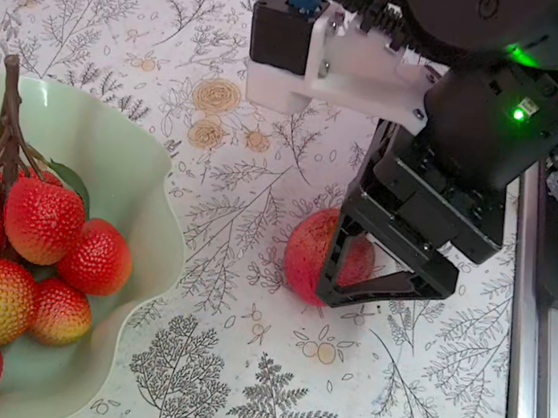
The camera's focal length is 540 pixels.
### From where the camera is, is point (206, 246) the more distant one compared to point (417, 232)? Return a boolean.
true

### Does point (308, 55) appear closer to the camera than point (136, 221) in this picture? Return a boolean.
true

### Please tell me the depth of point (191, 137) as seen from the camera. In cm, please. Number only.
40.6

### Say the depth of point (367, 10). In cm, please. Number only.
20.6

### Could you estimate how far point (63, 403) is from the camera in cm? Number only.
25.1

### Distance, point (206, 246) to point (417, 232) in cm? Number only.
15.5

